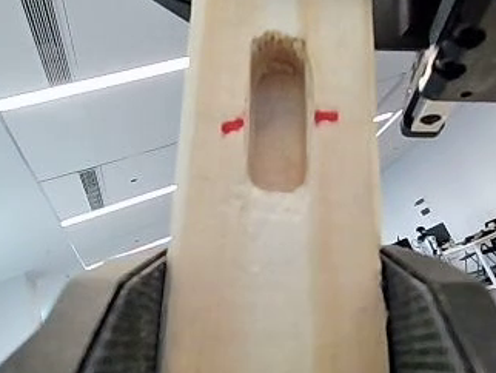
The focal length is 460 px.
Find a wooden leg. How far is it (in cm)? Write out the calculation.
Position in the image: (274, 262)
Opposite edges: (168, 271), (378, 271)
Span in pixels = 378 - 168 = 210 px
Actual span: about 3.8 cm
Distance from the camera = focal length * actual span / span in pixels = 460 * 3.8 / 210 = 8.3 cm
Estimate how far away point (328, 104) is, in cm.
9.3
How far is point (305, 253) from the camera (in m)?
0.086
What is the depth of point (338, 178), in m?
0.089
